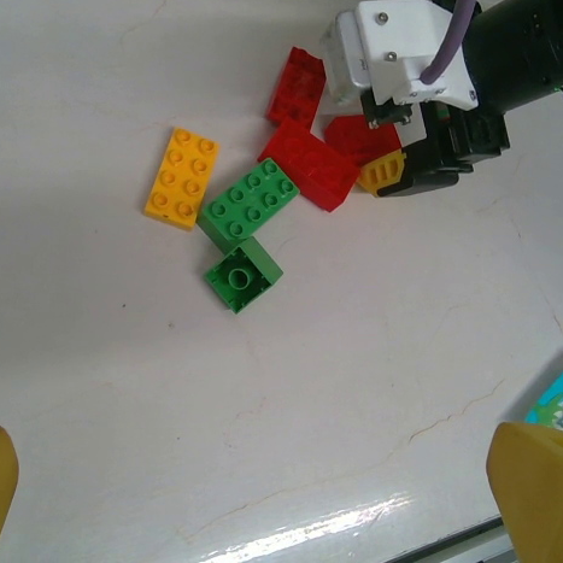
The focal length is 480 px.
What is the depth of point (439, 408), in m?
0.327
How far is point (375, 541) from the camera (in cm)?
29.2
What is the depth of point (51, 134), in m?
0.291
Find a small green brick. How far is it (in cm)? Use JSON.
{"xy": [248, 204], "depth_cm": 29.9}
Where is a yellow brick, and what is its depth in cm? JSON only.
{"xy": [185, 171], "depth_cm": 30.1}
